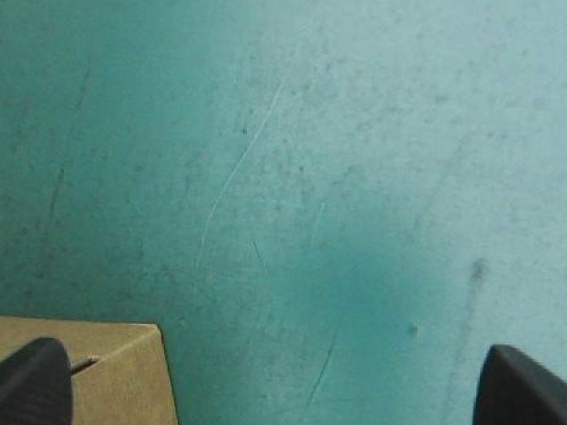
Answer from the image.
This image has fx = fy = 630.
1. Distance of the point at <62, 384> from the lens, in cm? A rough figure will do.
Its depth is about 11 cm.
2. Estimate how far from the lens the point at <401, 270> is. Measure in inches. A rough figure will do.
Approximately 11 in.
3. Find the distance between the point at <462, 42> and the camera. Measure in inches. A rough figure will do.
Close to 11 in.
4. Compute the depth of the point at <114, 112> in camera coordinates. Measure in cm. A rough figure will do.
Roughly 29 cm.
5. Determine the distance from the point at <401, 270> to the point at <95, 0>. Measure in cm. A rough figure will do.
roughly 19 cm
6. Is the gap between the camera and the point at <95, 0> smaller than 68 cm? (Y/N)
Y
